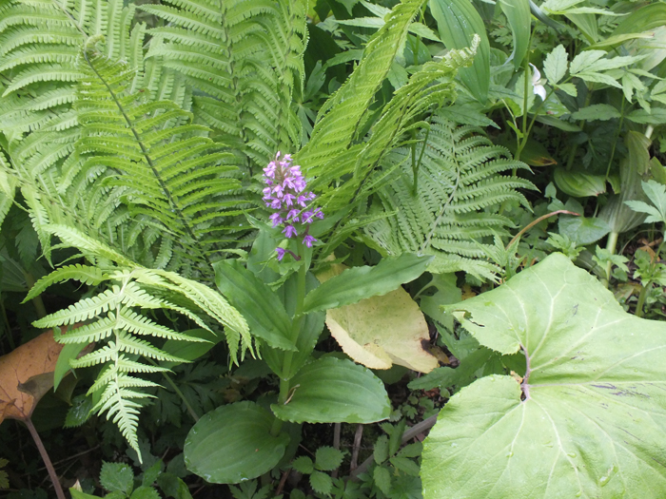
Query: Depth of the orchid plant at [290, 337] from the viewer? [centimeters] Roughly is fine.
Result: 52 cm
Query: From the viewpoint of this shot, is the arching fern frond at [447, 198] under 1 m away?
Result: Yep
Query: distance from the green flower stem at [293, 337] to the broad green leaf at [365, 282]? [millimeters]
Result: 76 mm
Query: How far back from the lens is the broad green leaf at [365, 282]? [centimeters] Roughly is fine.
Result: 51 cm
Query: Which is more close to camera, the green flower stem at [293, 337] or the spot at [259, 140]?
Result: The green flower stem at [293, 337]
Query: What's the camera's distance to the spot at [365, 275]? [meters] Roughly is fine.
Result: 0.51 m
